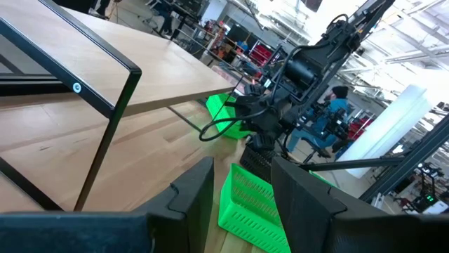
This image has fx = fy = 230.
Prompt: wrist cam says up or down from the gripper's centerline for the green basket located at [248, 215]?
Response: down

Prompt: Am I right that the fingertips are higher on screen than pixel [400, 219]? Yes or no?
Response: yes

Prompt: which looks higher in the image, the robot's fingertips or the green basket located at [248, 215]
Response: the robot's fingertips

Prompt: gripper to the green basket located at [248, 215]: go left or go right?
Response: right

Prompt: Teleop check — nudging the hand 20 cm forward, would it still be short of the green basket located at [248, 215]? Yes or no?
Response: no

